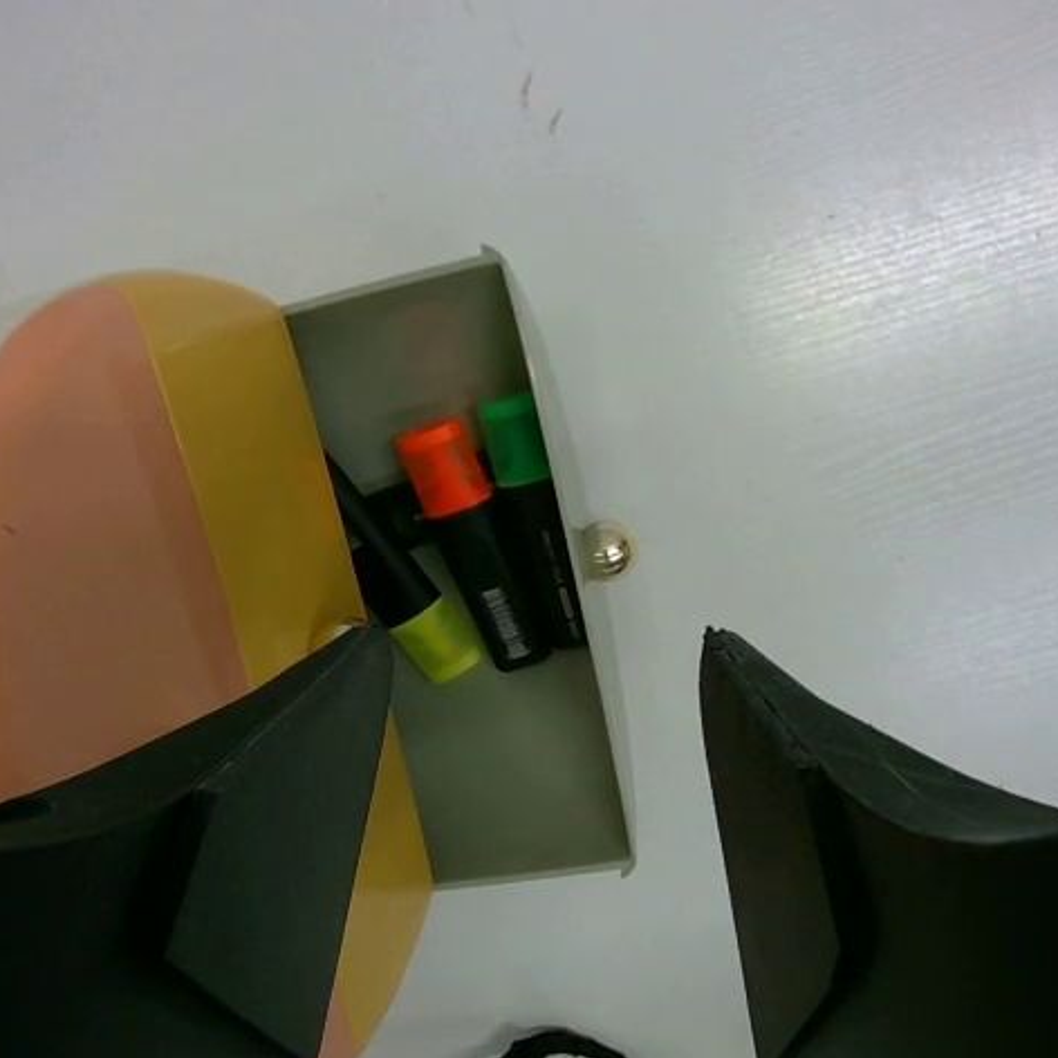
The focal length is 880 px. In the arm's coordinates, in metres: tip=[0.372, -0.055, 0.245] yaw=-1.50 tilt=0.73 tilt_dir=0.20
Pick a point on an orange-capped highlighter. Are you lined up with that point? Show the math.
Orange-capped highlighter: at (440, 458)
Where the gripper would land if it went straight down: (609, 516)
Offset right in the image ≈ -0.063 m
Offset up in the image ≈ 0.021 m
Image right, in the arm's axes = (cos(yaw), sin(yaw)) = (cos(-1.50), sin(-1.50)) = (0.071, -0.997)
Image up, in the arm's axes = (-sin(yaw), cos(yaw)) = (0.997, 0.071)
Move = offset right · image right + offset up · image up = -0.063 · (0.071, -0.997) + 0.021 · (0.997, 0.071) = (0.016, 0.064) m
New position = tip + move = (0.372, -0.055) + (0.016, 0.064) = (0.388, 0.009) m
Length of the move = √(0.016² + 0.064²) = 0.066 m
Lined up (within 0.02 m)? 0.066 ≥ 0.02, so no
